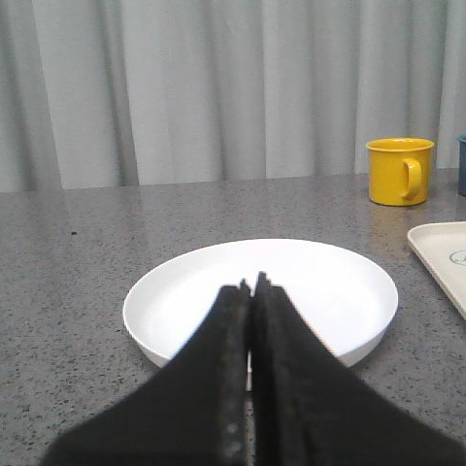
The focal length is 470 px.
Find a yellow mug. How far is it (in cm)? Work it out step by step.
Position in the image: (399, 159)
Opposite edges: (370, 171), (429, 171)
Size in the image = 429 − 370 = 59 px
Physical size ≈ 6.5 cm
Depth = focal length × physical size / size in the image = 470 × 6.5 / 59 = 51.8 cm
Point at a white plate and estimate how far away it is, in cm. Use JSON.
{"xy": [341, 291], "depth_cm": 35.8}
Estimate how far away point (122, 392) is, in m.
0.265
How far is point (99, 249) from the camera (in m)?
0.485
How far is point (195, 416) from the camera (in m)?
0.064
